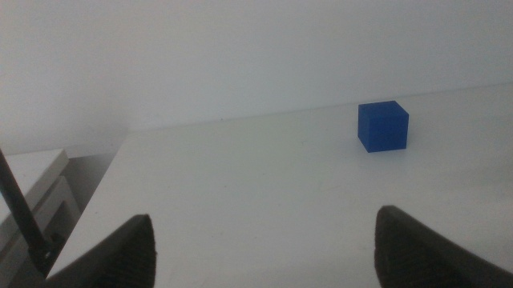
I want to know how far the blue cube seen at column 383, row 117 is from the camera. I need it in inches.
18.5 in

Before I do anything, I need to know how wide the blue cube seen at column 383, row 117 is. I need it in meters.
0.065 m

